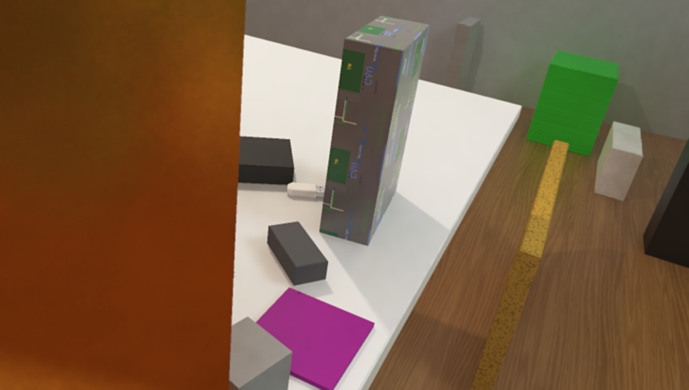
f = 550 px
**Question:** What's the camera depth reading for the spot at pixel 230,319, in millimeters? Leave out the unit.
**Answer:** 299

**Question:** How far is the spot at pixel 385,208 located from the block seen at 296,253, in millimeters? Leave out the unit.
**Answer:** 175

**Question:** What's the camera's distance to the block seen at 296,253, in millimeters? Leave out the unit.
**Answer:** 565

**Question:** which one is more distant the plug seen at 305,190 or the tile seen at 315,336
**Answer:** plug

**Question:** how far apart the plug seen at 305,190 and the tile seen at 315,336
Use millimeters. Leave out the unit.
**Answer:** 258

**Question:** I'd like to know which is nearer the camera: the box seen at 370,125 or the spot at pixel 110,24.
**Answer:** spot at pixel 110,24

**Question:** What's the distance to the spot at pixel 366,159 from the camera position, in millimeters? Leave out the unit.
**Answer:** 589

